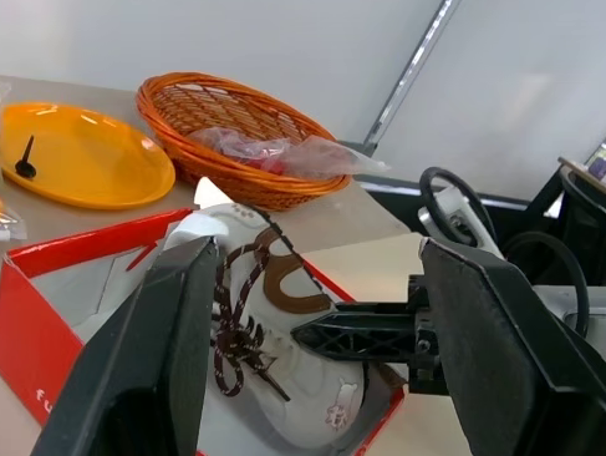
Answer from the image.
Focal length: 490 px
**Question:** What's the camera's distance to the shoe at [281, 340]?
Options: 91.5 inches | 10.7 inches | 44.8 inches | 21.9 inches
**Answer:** 10.7 inches

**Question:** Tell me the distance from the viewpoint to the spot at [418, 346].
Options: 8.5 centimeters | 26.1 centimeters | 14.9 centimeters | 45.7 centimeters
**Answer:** 26.1 centimeters

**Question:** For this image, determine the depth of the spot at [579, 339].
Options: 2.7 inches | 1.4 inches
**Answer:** 2.7 inches

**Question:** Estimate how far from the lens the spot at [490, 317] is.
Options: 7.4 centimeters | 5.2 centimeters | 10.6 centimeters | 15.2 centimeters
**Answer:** 7.4 centimeters

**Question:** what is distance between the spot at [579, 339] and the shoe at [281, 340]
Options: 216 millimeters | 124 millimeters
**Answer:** 216 millimeters

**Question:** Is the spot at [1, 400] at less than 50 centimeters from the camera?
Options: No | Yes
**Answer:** Yes

